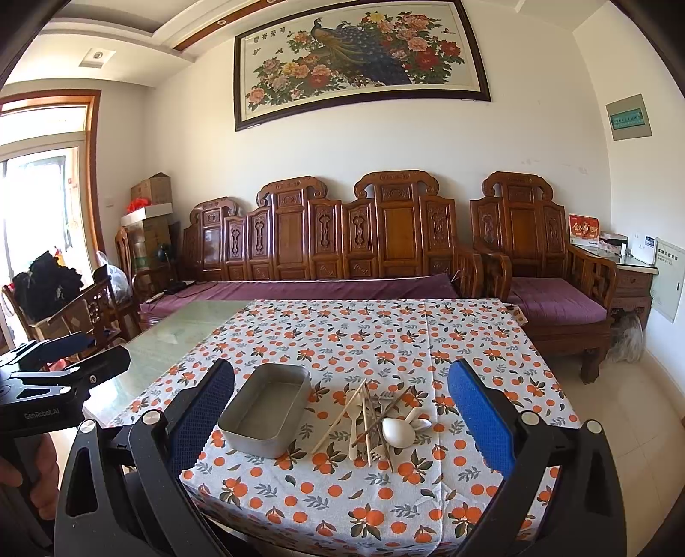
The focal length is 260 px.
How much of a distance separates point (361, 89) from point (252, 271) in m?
1.472

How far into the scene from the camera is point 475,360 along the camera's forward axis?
56.0 cm

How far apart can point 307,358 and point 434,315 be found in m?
0.429

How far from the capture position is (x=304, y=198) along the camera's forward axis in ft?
5.444

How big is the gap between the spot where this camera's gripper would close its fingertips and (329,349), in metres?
0.577

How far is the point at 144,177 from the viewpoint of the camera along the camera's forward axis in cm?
197.3

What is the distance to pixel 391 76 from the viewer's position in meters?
1.270

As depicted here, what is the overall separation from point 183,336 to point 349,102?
1623 millimetres

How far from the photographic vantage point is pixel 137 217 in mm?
1624

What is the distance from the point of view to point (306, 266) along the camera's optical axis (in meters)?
1.708

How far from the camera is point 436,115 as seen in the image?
1319 millimetres

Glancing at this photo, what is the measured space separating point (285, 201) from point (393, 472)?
66.55 inches

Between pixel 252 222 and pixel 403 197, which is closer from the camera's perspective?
pixel 403 197

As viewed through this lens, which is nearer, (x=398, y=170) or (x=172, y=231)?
(x=398, y=170)

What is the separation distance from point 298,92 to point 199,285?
159.5 cm

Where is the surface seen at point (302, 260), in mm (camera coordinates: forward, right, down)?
(1713, -255, -186)

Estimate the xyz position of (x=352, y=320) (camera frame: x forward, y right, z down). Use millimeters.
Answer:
(839, 36, 101)

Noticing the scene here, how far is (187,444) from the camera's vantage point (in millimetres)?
68

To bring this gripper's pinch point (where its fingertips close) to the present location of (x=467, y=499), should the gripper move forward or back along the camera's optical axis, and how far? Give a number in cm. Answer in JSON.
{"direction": "forward", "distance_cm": 12.1}

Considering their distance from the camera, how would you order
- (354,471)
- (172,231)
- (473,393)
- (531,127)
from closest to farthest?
1. (473,393)
2. (354,471)
3. (531,127)
4. (172,231)

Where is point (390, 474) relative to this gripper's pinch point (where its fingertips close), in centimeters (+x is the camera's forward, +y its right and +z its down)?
(19.4, 7.4, 24.5)

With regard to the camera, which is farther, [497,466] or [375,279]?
[375,279]

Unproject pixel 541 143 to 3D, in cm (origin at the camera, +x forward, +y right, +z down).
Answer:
(115.7, 132.5, -96.1)

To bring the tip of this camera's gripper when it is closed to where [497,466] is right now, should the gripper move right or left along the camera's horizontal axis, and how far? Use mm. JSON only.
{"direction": "right", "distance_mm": 50}

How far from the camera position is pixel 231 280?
6.091ft

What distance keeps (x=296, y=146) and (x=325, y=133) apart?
21.6cm

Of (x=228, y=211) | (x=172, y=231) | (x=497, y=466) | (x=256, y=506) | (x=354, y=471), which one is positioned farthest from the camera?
(x=172, y=231)
